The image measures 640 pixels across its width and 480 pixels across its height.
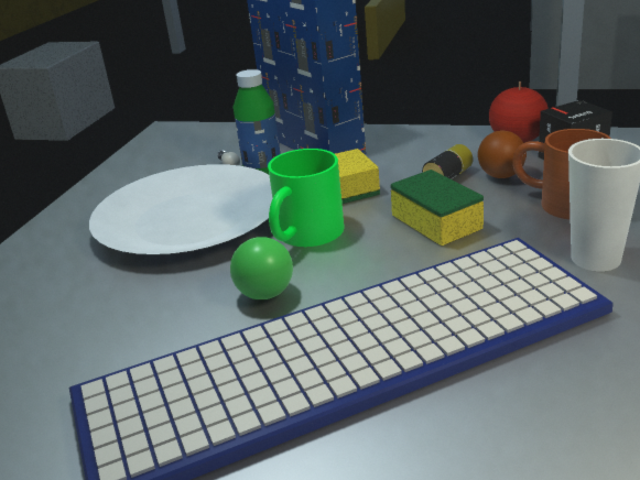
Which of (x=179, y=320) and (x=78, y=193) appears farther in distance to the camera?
(x=78, y=193)

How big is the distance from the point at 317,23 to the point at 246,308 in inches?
14.25

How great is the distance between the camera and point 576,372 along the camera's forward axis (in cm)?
55.2

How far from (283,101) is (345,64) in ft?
0.40

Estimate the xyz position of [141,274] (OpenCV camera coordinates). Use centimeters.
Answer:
(-18.2, 3.5, 74.2)

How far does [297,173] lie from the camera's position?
0.79 metres

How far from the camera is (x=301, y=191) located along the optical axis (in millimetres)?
725

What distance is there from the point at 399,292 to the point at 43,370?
0.31 metres

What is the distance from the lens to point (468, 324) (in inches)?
23.24

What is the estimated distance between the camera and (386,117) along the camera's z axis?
9.420ft

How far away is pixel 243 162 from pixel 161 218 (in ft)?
0.45

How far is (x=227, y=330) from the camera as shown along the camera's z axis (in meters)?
0.64

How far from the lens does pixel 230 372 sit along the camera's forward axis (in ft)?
1.86

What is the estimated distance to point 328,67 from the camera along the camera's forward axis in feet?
2.84

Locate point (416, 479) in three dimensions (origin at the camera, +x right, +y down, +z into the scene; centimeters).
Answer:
(6.5, 15.9, 48.1)

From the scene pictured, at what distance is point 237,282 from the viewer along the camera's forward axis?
65.7 cm

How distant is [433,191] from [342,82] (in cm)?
21.6

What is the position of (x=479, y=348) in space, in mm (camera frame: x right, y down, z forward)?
(126, 86, 567)

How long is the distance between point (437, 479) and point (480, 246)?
302mm
